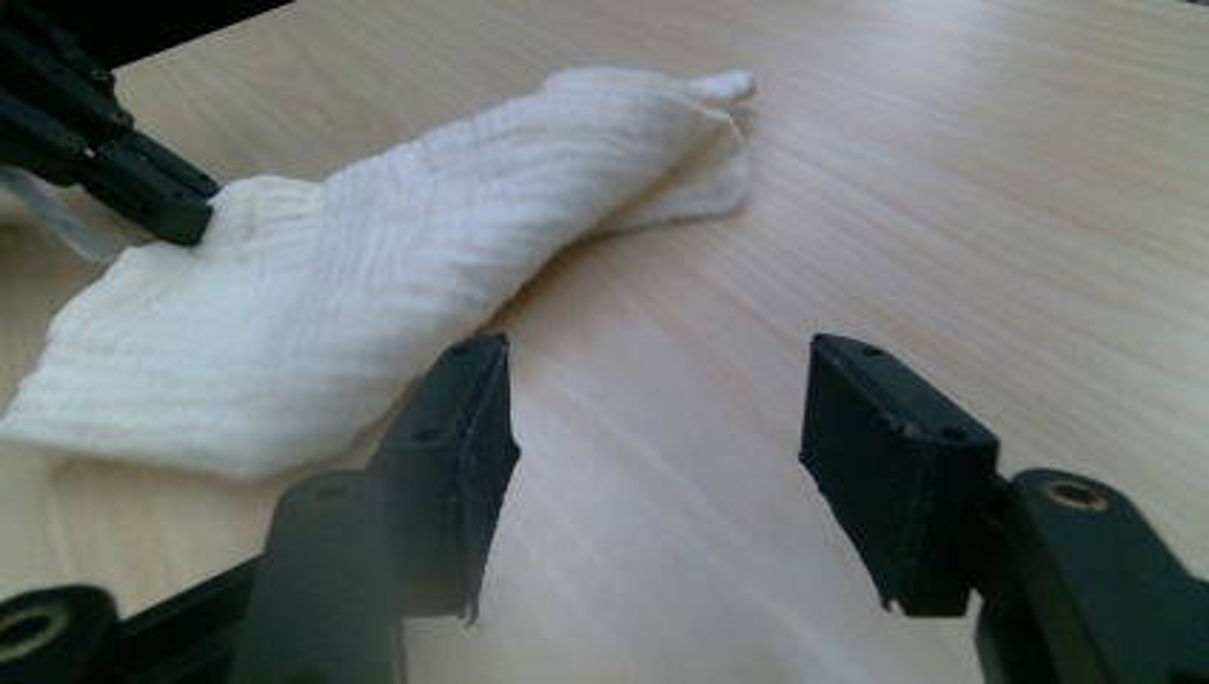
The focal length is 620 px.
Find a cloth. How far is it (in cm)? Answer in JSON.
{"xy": [397, 269], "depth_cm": 19.8}
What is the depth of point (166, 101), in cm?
36.1
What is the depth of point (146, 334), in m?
0.202
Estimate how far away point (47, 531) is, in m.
0.181
